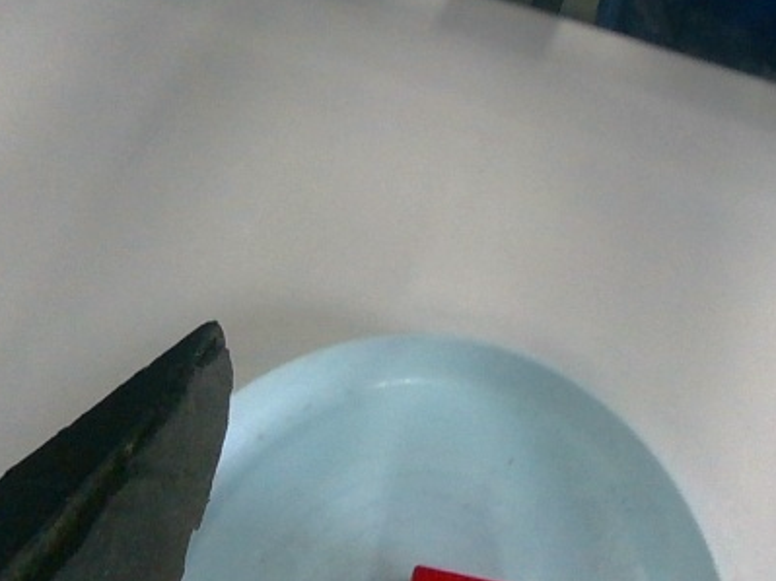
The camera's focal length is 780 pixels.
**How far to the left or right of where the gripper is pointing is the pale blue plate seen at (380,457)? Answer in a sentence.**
The lateral shift required before the jaws line up with the pale blue plate seen at (380,457) is 4.5cm to the left.

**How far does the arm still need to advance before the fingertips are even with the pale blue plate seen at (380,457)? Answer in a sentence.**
Along where the gripper points, the separation between its tips and the pale blue plate seen at (380,457) is 9.7cm.

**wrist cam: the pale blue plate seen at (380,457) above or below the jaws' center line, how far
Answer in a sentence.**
To bring the jaws onto the pale blue plate seen at (380,457) vertically in the wrist view, the gripper should travel 13.7cm down.

